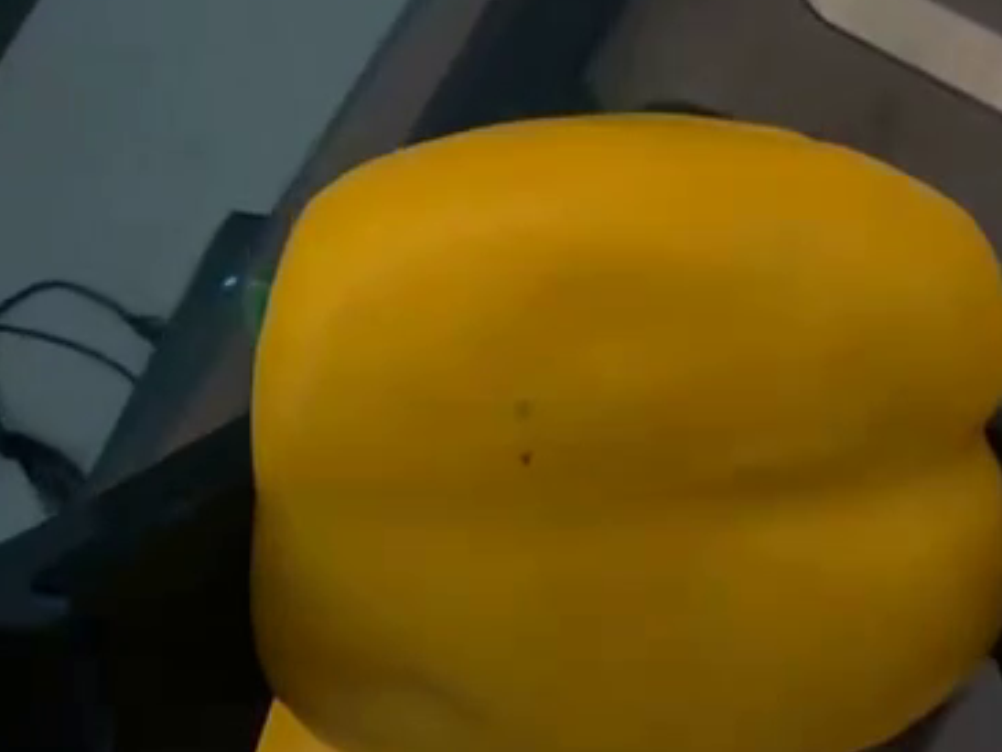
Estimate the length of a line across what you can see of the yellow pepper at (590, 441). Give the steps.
True size ~ 6.6 cm
Edge pixels: (253, 441), (984, 441)
Apparent size = 984 - 253 = 731 px
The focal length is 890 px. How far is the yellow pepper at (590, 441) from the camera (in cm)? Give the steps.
Depth = focal length * true size / apparent size = 890 * 6.6 / 731 = 8.0 cm
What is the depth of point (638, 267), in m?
0.073
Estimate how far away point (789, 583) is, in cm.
7.5
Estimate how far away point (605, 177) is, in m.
0.075
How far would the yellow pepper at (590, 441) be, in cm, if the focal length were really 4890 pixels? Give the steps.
Depth = focal length * true size / apparent size = 4890 * 6.6 / 731 = 44.2 cm
